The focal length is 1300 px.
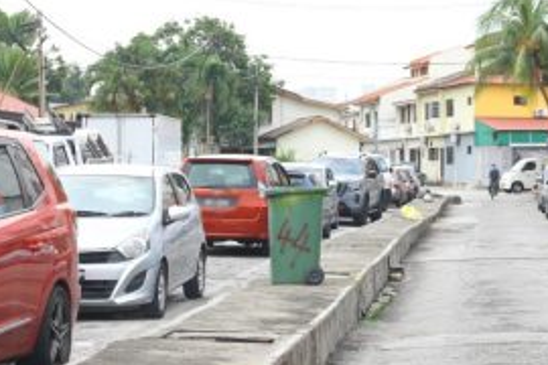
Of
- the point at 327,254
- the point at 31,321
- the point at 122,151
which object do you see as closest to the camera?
the point at 31,321

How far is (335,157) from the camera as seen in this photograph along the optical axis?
35.5 metres

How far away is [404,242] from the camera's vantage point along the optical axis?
2382cm

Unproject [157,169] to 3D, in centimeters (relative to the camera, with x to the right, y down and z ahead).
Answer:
(-131, -15, 1476)

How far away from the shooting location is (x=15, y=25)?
73.3 meters

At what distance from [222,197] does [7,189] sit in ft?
41.3

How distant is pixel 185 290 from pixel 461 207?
33.6 m

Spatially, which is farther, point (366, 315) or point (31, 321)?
point (366, 315)

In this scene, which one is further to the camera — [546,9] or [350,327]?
[546,9]

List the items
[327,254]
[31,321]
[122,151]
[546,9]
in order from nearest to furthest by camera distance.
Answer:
[31,321] < [327,254] < [122,151] < [546,9]

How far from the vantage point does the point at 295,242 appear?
47.8 ft

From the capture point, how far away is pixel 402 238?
926 inches

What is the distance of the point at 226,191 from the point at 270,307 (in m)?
8.85

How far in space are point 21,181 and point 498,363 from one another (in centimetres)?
429

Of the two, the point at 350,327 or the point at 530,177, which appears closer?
the point at 350,327

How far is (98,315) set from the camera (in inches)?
539

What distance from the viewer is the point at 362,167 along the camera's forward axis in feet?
112

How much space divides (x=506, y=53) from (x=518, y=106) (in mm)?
14388

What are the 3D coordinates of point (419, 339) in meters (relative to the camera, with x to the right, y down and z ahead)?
(1.42, 1.54, 12.67)

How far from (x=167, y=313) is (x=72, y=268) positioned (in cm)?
433

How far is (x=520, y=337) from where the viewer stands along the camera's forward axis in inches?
488

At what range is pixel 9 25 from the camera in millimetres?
73057

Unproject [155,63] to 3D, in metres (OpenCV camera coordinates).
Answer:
(-6.71, -6.75, 74.33)
